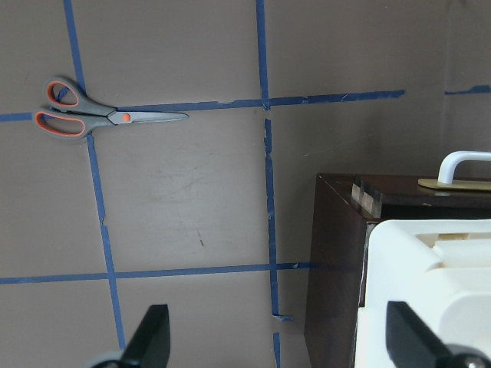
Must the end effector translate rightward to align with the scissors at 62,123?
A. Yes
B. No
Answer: B
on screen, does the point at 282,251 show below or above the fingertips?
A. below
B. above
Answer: B
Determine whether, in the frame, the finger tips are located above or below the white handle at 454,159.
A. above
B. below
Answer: B
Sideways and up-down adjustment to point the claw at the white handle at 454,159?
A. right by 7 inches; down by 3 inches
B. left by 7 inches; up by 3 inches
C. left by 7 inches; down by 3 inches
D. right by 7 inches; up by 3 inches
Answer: D
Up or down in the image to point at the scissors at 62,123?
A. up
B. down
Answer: A
